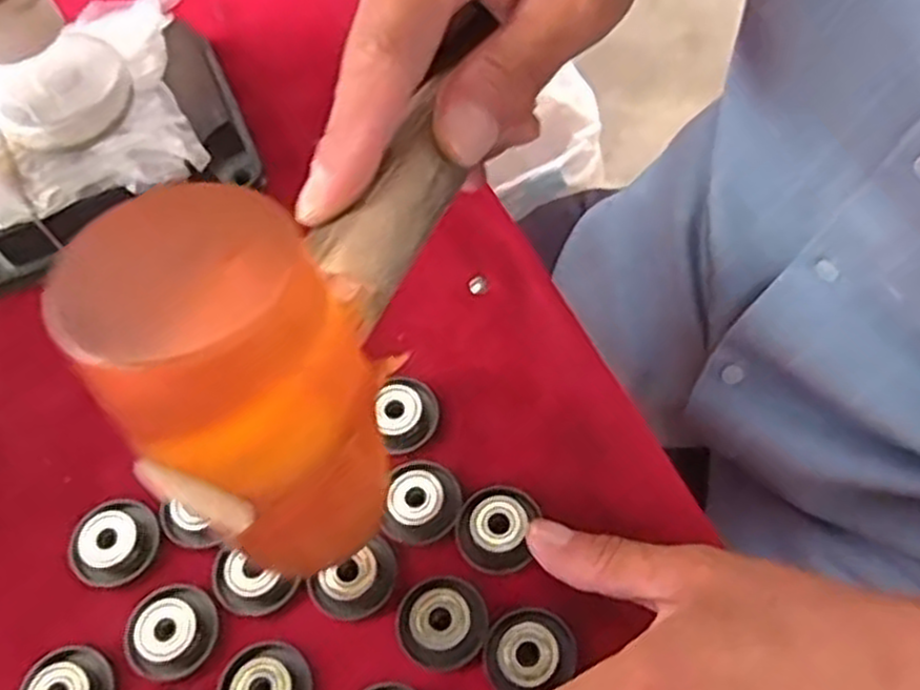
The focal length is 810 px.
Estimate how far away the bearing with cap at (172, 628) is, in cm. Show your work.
Edges: (175, 586), (174, 682)
Real span ≈ 3.5 cm
Span in the image = sqrt((175 - 174)^2 + (682 - 586)^2) = 96 px
Distance = focal length * real span / span in the image = 810 * 3.5 / 96 = 29.5 cm
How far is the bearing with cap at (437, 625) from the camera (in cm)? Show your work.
Edges: (443, 578), (442, 671)
Real span ≈ 3.4 cm
Span in the image = sqrt((443 - 442)^2 + (671 - 578)^2) = 93 px
Distance = focal length * real span / span in the image = 810 * 3.4 / 93 = 29.6 cm
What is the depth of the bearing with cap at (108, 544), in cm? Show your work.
Edges: (69, 543), (160, 543)
Real span ≈ 3.5 cm
Span in the image = 160 - 69 = 91 px
Distance = focal length * real span / span in the image = 810 * 3.5 / 91 = 31.2 cm
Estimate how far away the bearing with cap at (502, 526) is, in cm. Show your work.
Edges: (499, 487), (499, 575)
Real span ≈ 3.4 cm
Span in the image = 575 - 487 = 88 px
Distance = focal length * real span / span in the image = 810 * 3.4 / 88 = 31.3 cm
